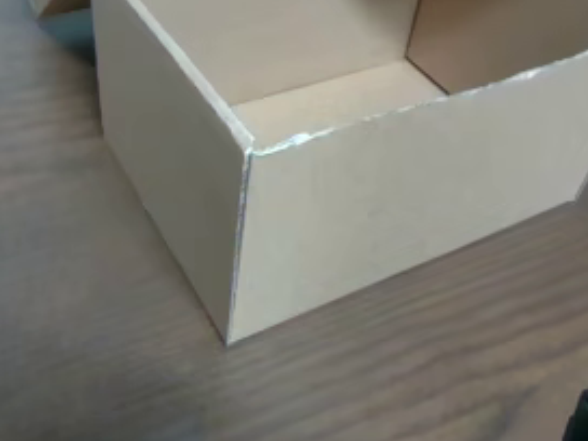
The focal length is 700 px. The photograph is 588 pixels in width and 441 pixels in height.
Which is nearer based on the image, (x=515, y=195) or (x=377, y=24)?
(x=515, y=195)

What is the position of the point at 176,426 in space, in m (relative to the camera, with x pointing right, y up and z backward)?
(-0.041, -0.071, -0.245)

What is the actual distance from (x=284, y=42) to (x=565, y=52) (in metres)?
0.135

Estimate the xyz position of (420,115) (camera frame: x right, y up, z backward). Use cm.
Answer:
(4.2, 3.6, -23.9)

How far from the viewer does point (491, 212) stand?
0.318m

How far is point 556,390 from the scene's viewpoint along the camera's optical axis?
0.277m

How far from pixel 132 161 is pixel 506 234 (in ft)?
0.568

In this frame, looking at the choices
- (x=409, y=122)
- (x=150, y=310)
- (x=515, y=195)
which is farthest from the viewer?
(x=515, y=195)

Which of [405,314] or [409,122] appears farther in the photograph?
[405,314]

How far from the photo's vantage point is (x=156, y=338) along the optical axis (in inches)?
10.55

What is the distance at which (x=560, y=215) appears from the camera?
345 mm

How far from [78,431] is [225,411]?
5.1 centimetres

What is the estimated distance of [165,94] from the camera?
0.800 ft

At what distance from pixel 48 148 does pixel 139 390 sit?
140mm

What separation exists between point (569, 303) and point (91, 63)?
0.882 feet

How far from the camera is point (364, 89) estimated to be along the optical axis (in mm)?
395

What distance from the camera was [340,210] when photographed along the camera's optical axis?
9.99 inches

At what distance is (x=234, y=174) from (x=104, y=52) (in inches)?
4.56

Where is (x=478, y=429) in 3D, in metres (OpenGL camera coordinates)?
(0.065, -0.074, -0.261)

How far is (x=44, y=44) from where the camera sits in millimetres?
388

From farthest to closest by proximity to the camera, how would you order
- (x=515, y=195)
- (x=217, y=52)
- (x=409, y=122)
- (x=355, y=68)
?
(x=355, y=68) → (x=217, y=52) → (x=515, y=195) → (x=409, y=122)

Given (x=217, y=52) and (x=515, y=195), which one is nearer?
(x=515, y=195)

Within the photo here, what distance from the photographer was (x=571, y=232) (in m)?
0.337
